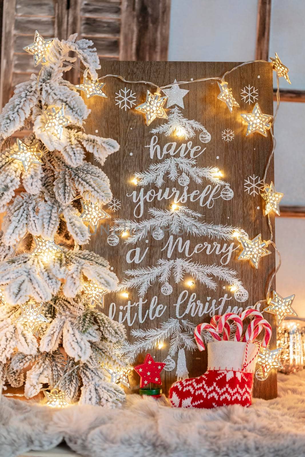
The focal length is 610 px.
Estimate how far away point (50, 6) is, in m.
1.32
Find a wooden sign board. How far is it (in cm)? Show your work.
Location: (195, 212)
Edges: (166, 390), (184, 63)
Apparent size = √((184 - 166)² + (390 - 63)²) = 327 px
Physical size ≈ 60.8 cm
Depth = focal length · physical size / apparent size = 610 · 60.8 / 327 = 113.4 cm
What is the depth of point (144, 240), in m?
1.13
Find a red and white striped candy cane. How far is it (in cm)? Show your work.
Location: (234, 320)
Edges: (221, 316), (242, 333)
Apparent size = √((242 - 221)² + (333 - 316)²) = 27 px
Physical size ≈ 4.6 cm
Depth = focal length · physical size / apparent size = 610 · 4.6 / 27 = 103.9 cm
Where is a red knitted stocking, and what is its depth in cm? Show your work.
Location: (213, 390)
Edges: (169, 395), (252, 385)
Apparent size = √((252 - 169)² + (395 - 385)²) = 84 px
Physical size ≈ 13.6 cm
Depth = focal length · physical size / apparent size = 610 · 13.6 / 84 = 98.8 cm
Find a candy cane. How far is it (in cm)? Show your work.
Location: (249, 328)
Edges: (248, 340), (252, 309)
Apparent size = √((252 - 248)² + (340 - 309)²) = 31 px
Physical size ≈ 5.7 cm
Depth = focal length · physical size / apparent size = 610 · 5.7 / 31 = 112.2 cm
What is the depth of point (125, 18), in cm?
132.2
